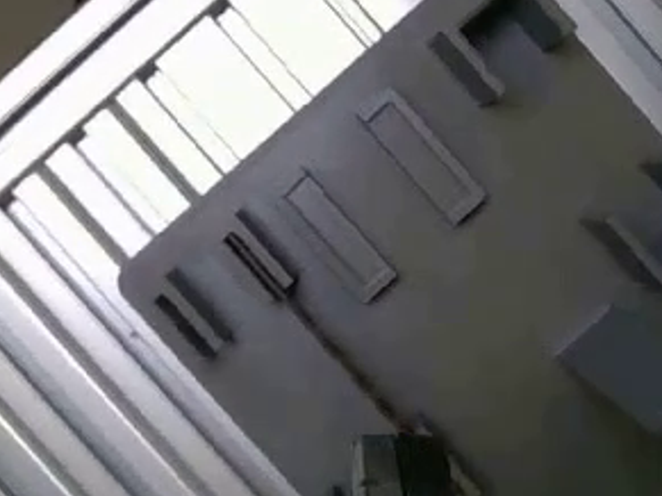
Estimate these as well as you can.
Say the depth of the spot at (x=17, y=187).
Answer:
About 370 mm.
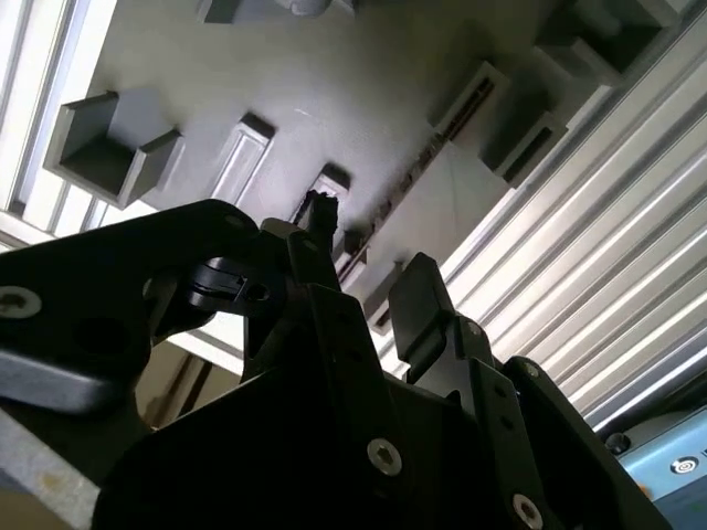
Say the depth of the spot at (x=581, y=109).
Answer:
About 219 mm.
